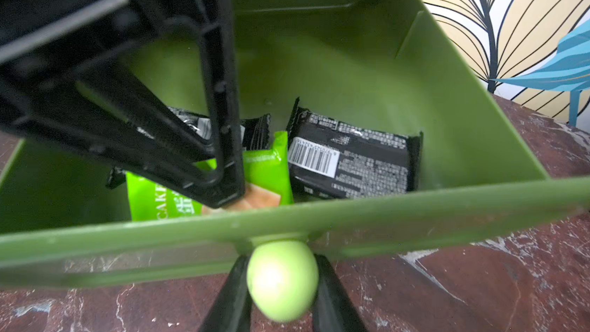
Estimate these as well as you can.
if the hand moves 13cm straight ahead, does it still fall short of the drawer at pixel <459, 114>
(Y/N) N
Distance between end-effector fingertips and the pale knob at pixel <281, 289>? 3.2cm
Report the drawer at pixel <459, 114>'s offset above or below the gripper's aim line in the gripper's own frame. Up: 4.0cm
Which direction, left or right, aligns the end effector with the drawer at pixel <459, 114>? Right
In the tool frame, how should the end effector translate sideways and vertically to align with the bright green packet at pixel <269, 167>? Left: 0.6cm and up: 2.9cm
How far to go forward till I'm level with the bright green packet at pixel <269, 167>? 2.4cm
